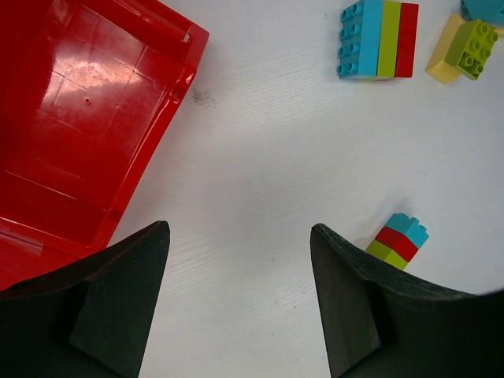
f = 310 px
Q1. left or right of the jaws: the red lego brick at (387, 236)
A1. Right

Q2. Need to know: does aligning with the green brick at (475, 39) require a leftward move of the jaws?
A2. No

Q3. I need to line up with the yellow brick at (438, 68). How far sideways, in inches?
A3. Right: 7.9 in

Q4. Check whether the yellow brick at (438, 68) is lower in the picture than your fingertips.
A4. No

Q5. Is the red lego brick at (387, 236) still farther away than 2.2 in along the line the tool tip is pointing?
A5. Yes

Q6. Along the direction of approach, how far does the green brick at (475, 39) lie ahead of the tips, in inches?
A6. Approx. 8.5 in

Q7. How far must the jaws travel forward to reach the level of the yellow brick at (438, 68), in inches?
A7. Approx. 8.7 in

